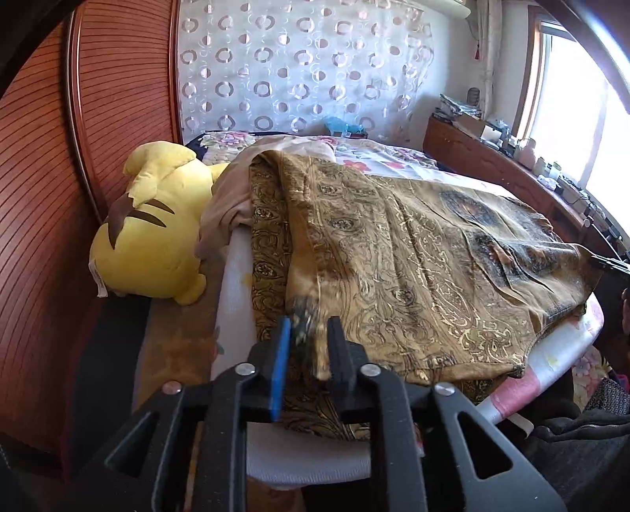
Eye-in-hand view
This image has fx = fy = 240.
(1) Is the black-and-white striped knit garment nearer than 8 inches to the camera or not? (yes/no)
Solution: Not in this picture
